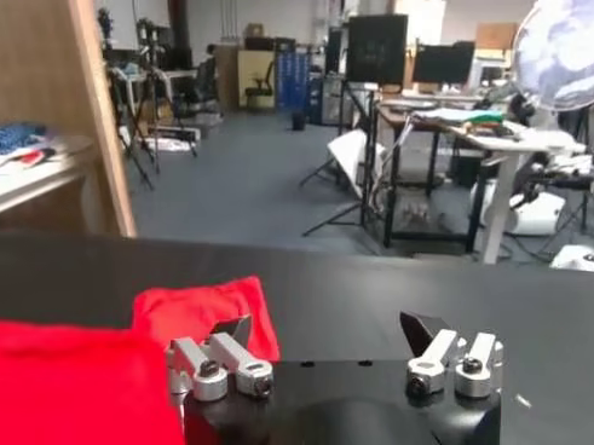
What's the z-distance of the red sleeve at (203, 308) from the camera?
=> That's 43.4 cm.
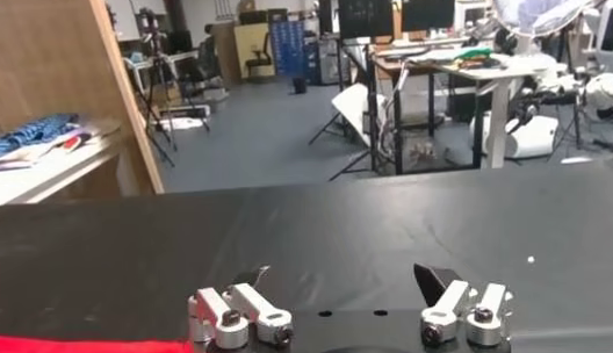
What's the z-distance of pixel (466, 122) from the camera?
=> That's 347.1 cm.
